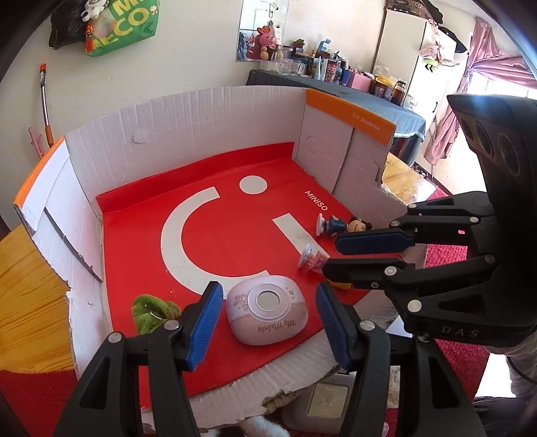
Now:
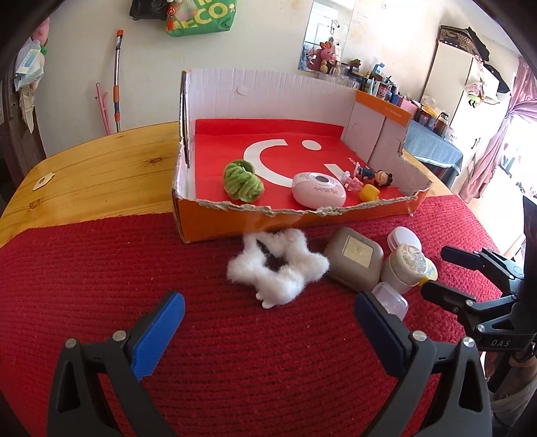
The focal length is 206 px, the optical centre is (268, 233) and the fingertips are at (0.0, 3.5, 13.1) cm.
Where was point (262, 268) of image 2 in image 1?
out of view
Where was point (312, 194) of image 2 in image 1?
[256, 336]
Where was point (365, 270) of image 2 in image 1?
[335, 424]
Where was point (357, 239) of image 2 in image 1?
[327, 383]
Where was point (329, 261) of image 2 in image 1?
[288, 430]
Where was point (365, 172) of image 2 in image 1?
[333, 226]
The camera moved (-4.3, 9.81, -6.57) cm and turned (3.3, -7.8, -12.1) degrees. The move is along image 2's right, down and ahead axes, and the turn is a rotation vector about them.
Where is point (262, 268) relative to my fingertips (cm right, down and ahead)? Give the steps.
Match in image 1: out of view, so can't triangulate
Depth by eye ≈ 12.8 cm
Right of the camera = (x - centre x) * depth / focal length = (262 - 268) * 12.8 / 206 = -0.4 cm
Down from the camera = (y - centre y) * depth / focal length = (268 - 233) * 12.8 / 206 = 2.2 cm
From the fingertips = (right, down, depth) - fingertips = (-0.4, 2.2, 12.8) - (0.0, 3.5, 13.1) = (-0.4, -1.3, -0.3) cm
Would closing now pinch that exact spot? maybe
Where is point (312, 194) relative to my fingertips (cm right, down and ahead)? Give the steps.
Match in image 1: (256, 336)
Lens distortion: small
With the camera's turn undone = (256, 336) rotated by (-3.3, 7.8, 12.1) degrees = (261, 349)
Parallax in y = 349 - 194 = 155 px
Pixels from centre = 349 - 233 = 116 px
Depth = (focal length * move down - pixels from centre * move ahead) / parallax = (206 * 9.81 - 116 * (-6.57)) / 155 = (2020.86 - (-762.12)) / 155 = 2782.98 / 155 = 18.0 cm
Right of the camera = (x - centre x) * depth / focal length = (312 - 268) * 18.0 / 206 = 3.8 cm
Down from the camera = (y - centre y) * depth / focal length = (194 - 233) * 18.0 / 206 = -3.4 cm
From the fingertips = (right, down, depth) - fingertips = (3.8, -3.4, 18.0) - (0.0, 3.5, 13.1) = (3.8, -6.9, 4.9) cm
Would closing now pinch that exact spot? no
